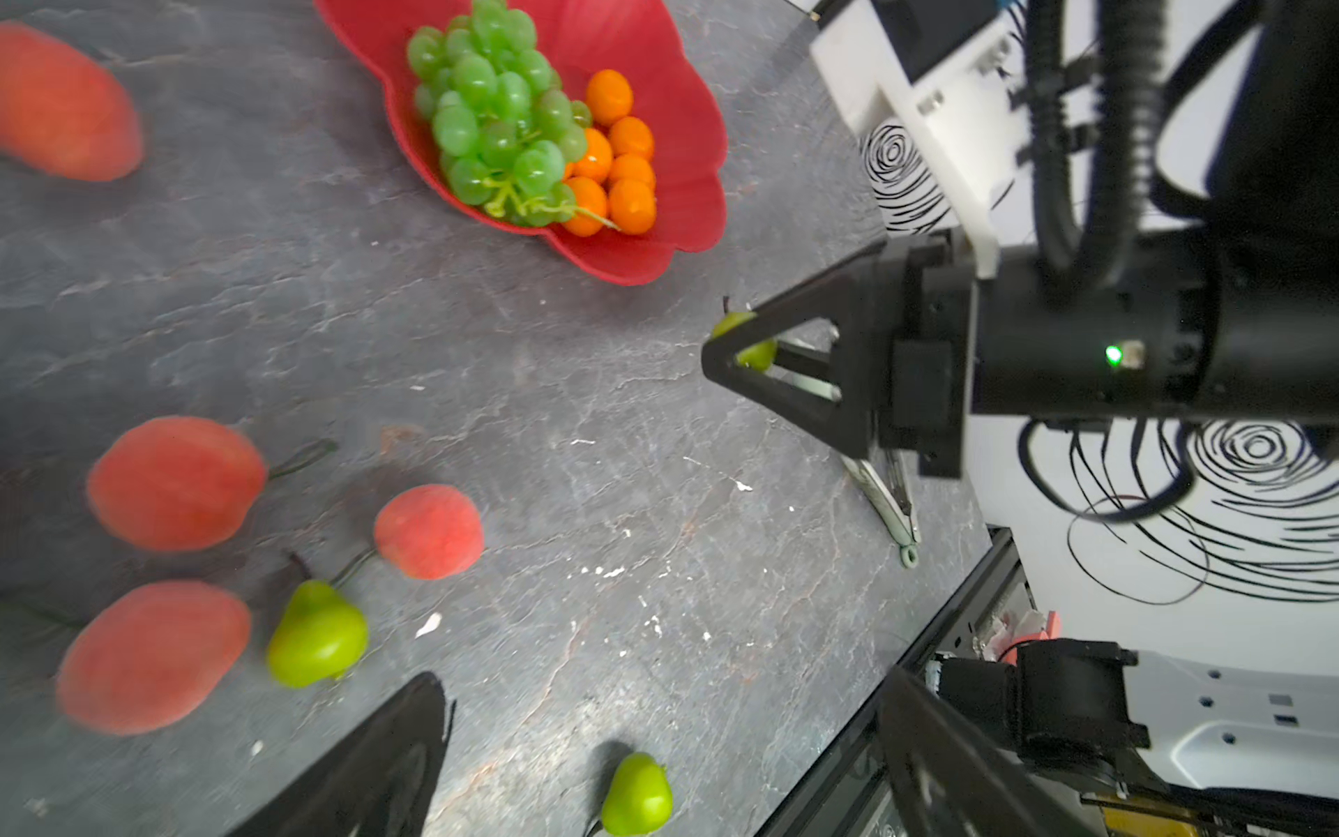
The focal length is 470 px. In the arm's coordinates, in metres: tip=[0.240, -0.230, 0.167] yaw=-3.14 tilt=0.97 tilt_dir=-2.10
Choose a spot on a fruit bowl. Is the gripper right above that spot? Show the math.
Fruit bowl: pixel (597, 36)
Going straight down, the gripper lands at: (452, 640)
Error right in the picture ~ 0.043 m
Error up in the picture ~ 0.377 m
Picture right, in the arm's axes = (cos(yaw), sin(yaw)) = (cos(-3.14), sin(-3.14)) = (-1.000, -0.002)
Picture up, in the arm's axes = (-sin(yaw), cos(yaw)) = (0.002, -1.000)
Move = error right * picture right + error up * picture up = 0.043 * (-1.000, -0.002) + 0.377 * (0.002, -1.000) = (-0.042, -0.377) m
Goal = tip + move = (0.240, -0.230) + (-0.042, -0.377) = (0.198, -0.607) m
Distance to move = sqrt((-0.042)**2 + (-0.377)**2) = 0.379 m
Lined up (within 0.02 m)? 0.379 >= 0.02, so no
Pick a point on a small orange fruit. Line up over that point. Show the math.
Small orange fruit: pixel (630, 134)
Going straight down, the gripper lands at: (452, 640)
Error right in the picture ~ 0.067 m
Error up in the picture ~ 0.300 m
Picture right, in the arm's axes = (cos(yaw), sin(yaw)) = (cos(-3.14), sin(-3.14)) = (-1.000, -0.002)
Picture up, in the arm's axes = (-sin(yaw), cos(yaw)) = (0.002, -1.000)
Move = error right * picture right + error up * picture up = 0.067 * (-1.000, -0.002) + 0.300 * (0.002, -1.000) = (-0.066, -0.300) m
Goal = tip + move = (0.240, -0.230) + (-0.066, -0.300) = (0.174, -0.530) m
Distance to move = sqrt((-0.066)**2 + (-0.300)**2) = 0.307 m
Lined up already (within 0.02 m)? 0.307 >= 0.02, so no
